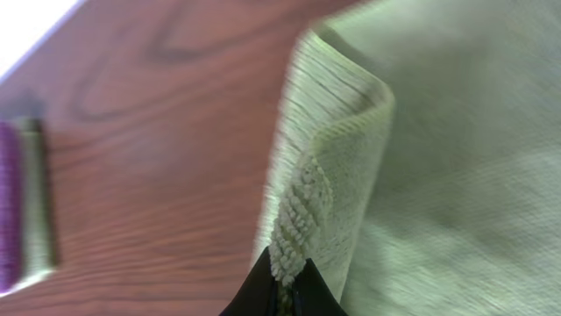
less depth (the spot at x=179, y=90 vs the cloth at x=439, y=175) = the cloth at x=439, y=175
less depth (the spot at x=346, y=100 vs the spot at x=17, y=48) = the spot at x=346, y=100
less depth (the spot at x=482, y=17 vs the spot at x=112, y=51) = the spot at x=482, y=17
less depth (the spot at x=160, y=49 vs the spot at x=379, y=256) = the spot at x=379, y=256
